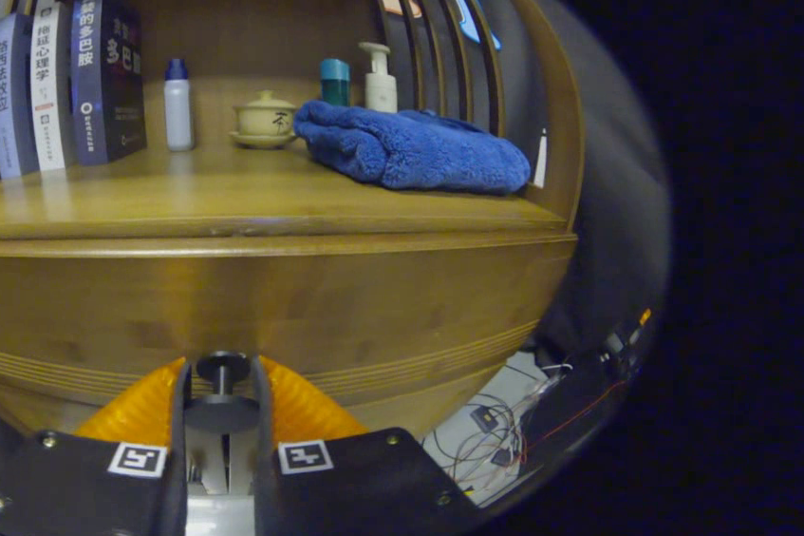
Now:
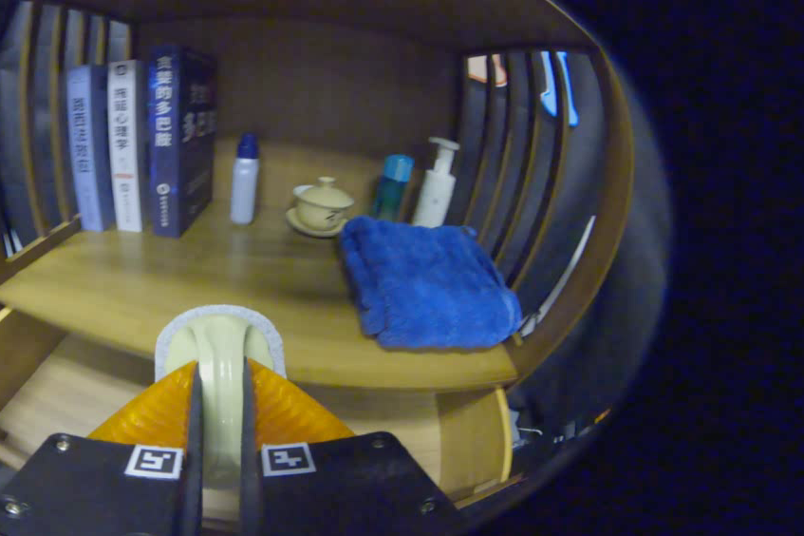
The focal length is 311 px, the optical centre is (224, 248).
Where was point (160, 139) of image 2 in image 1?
[82, 59]
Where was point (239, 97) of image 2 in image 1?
[162, 42]
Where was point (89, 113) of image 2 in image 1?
[11, 54]
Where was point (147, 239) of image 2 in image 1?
[72, 170]
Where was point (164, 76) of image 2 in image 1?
[88, 6]
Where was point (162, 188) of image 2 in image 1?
[86, 107]
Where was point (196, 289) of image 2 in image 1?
[131, 181]
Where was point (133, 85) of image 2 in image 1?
[57, 22]
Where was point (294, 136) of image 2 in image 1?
[222, 69]
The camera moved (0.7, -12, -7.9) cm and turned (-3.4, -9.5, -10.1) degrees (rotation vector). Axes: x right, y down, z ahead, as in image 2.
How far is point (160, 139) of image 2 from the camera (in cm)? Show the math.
Same point in image 1: (82, 59)
Lens distortion: too large to triangulate
Depth by eye ~ 32.8 cm
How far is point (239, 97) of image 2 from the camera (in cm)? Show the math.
Same point in image 1: (162, 42)
Lens distortion: too large to triangulate
Depth by eye ~ 43.1 cm
